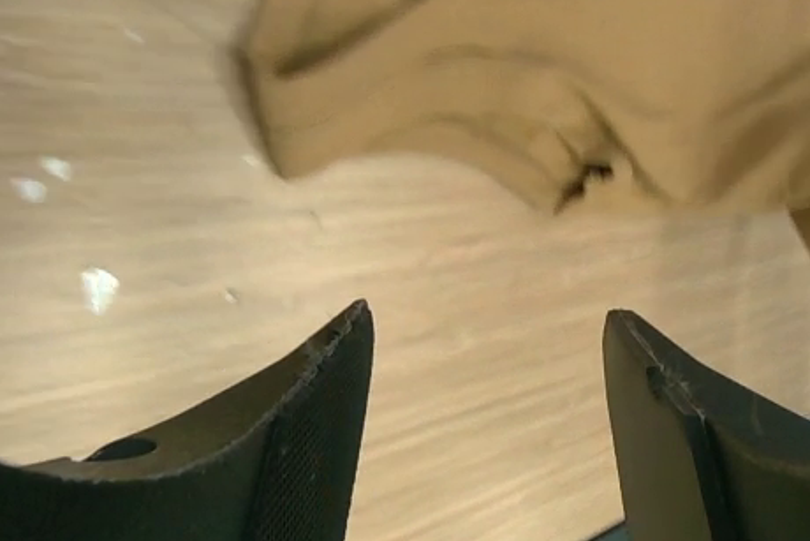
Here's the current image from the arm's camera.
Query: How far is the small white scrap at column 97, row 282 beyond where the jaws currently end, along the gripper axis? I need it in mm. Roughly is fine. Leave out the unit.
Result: 63
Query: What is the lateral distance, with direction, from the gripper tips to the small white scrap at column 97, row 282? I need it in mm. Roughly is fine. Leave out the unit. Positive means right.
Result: -143
